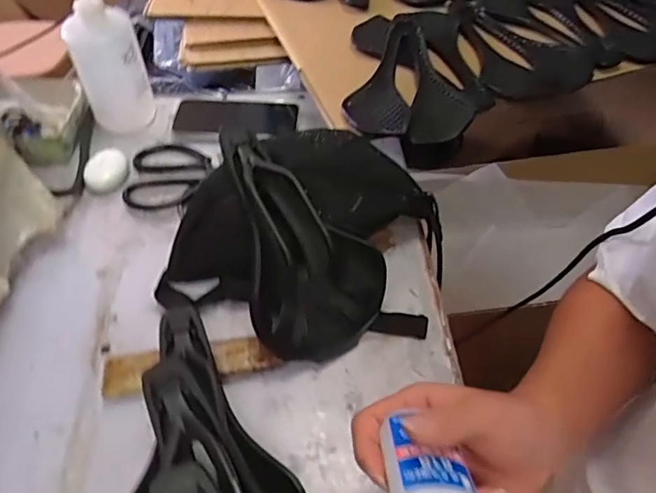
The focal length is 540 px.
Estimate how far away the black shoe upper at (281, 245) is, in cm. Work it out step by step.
Edge pixels: (162, 274), (442, 274)
Physical size ~ 27.5 cm
Apparent size = 442 - 162 = 280 px
Depth = focal length * physical size / apparent size = 540 * 27.5 / 280 = 53.0 cm
